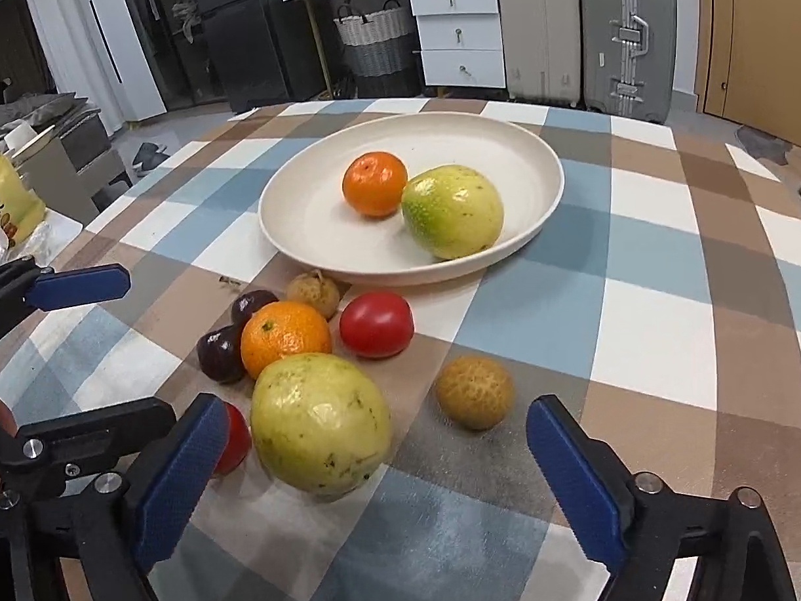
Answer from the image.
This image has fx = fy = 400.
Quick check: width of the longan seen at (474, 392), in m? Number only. 0.033
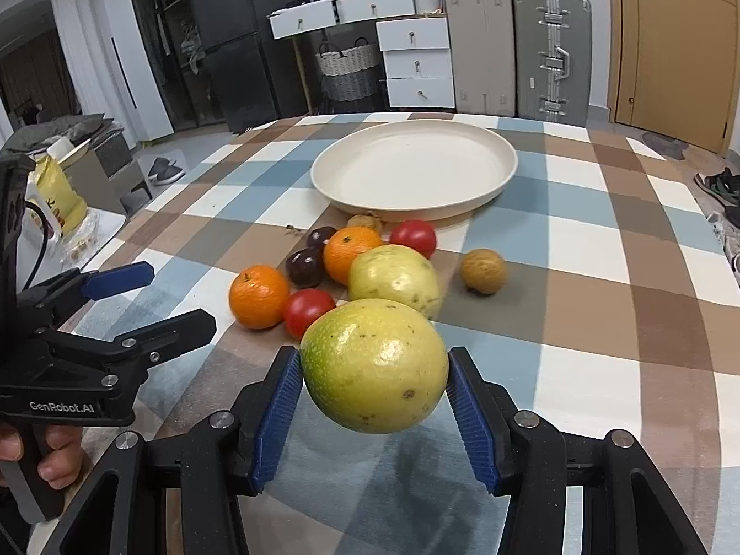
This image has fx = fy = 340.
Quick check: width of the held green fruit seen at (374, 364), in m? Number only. 0.049
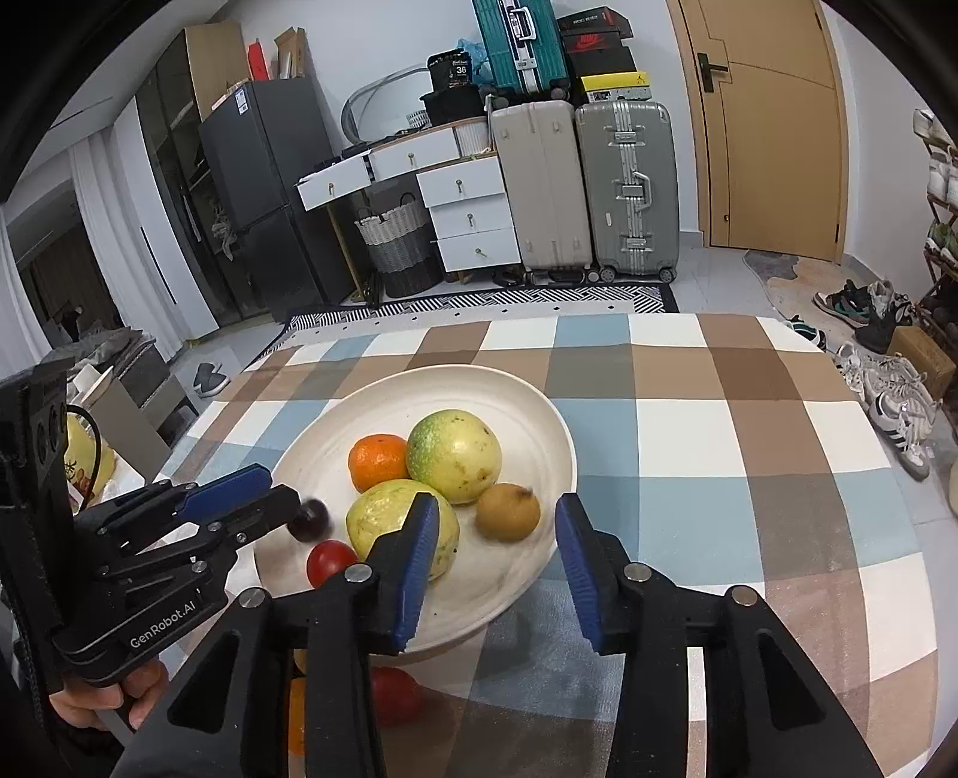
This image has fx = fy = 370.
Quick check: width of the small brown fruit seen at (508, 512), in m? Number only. 0.034
